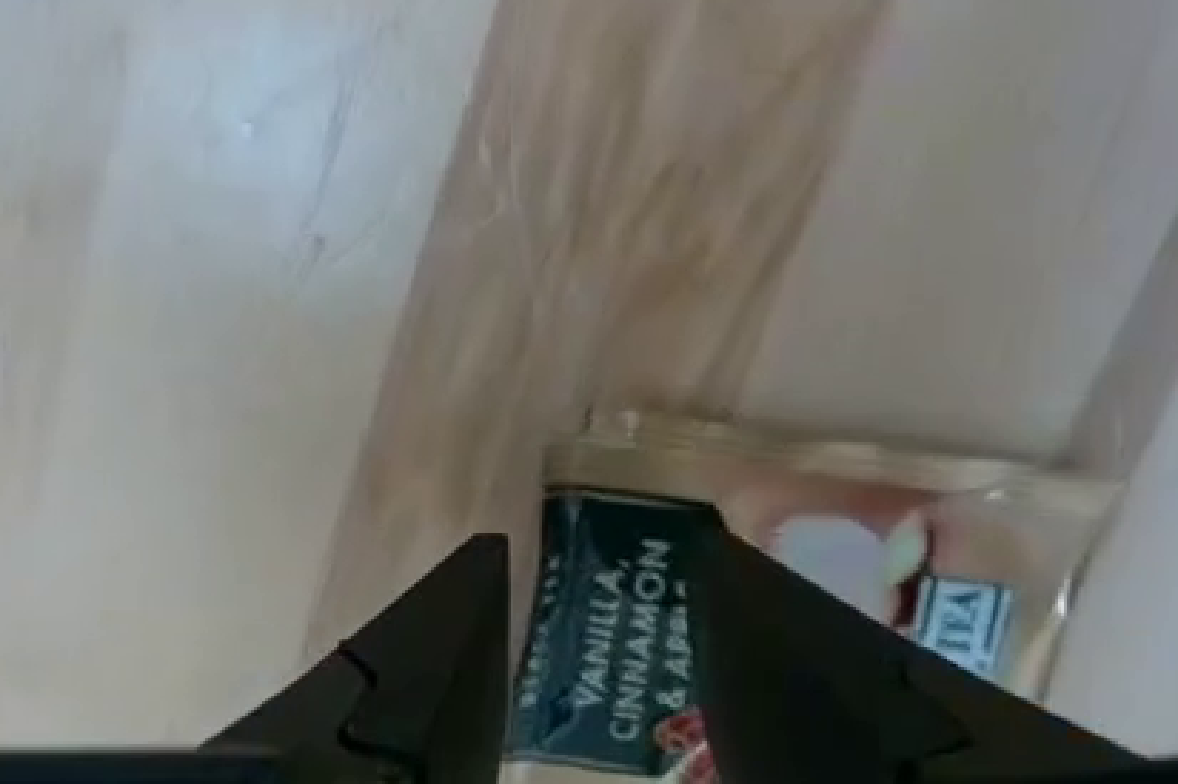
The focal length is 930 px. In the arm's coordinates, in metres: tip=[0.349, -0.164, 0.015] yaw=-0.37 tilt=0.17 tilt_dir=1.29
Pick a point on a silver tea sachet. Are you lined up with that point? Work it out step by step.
Silver tea sachet: pixel (611, 631)
Spot straight below the gripper: (596, 531)
Offset right in the picture ≈ 0.002 m
Offset up in the picture ≈ -0.014 m
Picture right, in the arm's axes = (cos(yaw), sin(yaw)) = (cos(-0.37), sin(-0.37)) = (0.932, -0.362)
Picture up, in the arm's axes = (-sin(yaw), cos(yaw)) = (0.362, 0.932)
Move = offset right × picture right + offset up × picture up = 0.002 × (0.932, -0.362) + (-0.014) × (0.362, 0.932) = (-0.003, -0.014) m
New position = tip + move = (0.349, -0.164) + (-0.003, -0.014) = (0.346, -0.178) m
Distance to move = √((-0.003)² + (-0.014)²) = 0.014 m
Lined up (within 0.02 m)? 0.014 < 0.02, so yes
